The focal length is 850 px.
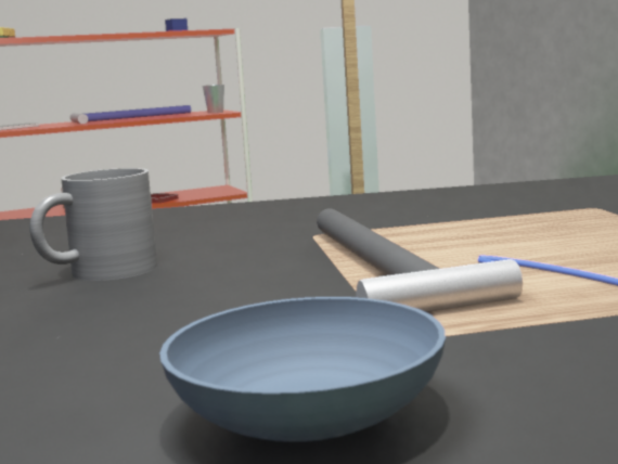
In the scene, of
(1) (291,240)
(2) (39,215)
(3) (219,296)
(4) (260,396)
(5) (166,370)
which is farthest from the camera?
(1) (291,240)

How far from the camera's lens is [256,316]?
473mm

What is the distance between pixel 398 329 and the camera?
17.85 inches

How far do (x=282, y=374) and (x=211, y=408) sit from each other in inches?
3.79

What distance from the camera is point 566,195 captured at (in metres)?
0.958

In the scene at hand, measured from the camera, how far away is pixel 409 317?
17.62 inches

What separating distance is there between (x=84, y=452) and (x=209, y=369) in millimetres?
75

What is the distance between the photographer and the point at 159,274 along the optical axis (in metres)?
0.718

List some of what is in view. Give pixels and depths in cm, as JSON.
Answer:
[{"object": "bowl", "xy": [304, 361], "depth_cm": 46.6}, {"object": "hammer", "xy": [425, 278], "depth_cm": 55.8}, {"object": "mug", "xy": [102, 224], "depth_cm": 70.3}]

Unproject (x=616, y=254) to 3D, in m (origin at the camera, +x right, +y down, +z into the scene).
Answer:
(0.250, 0.018, 0.683)

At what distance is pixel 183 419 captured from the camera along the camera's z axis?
0.426 m

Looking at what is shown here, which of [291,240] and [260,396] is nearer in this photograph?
[260,396]

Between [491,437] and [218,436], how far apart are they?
0.414 ft

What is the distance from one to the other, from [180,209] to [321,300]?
0.579 m

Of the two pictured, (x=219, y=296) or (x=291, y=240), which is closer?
(x=219, y=296)

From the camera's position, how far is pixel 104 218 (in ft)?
2.304

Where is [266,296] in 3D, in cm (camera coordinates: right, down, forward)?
(-3.2, 4.8, 63.2)

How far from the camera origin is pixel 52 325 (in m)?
0.596
